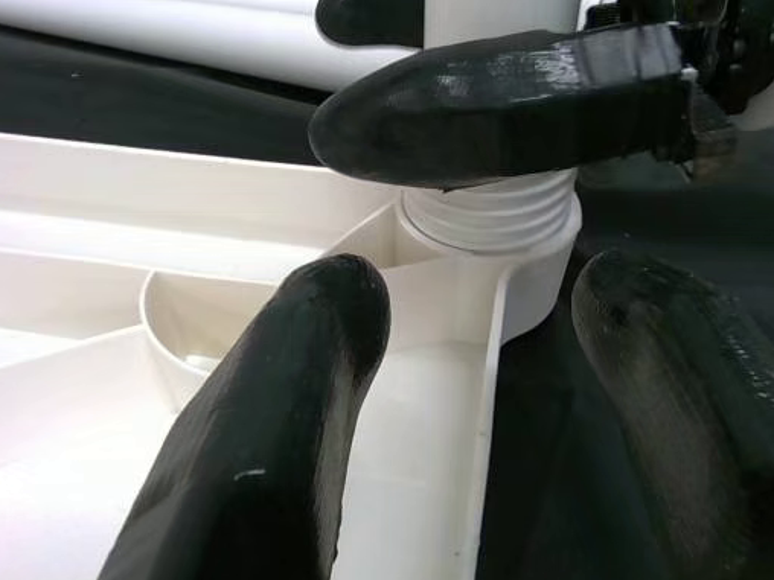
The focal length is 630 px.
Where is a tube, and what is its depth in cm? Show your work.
Position in the image: (278, 46)
Edge pixels: (166, 56), (177, 1)
Apparent size = sqrt((177 - 166)**2 + (56 - 1)**2) = 56 px
Physical size ~ 2.9 cm
Depth = focal length * physical size / apparent size = 630 * 2.9 / 56 = 32.6 cm
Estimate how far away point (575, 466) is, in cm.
17.3
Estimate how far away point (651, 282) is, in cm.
8.4
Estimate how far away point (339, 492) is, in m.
0.070
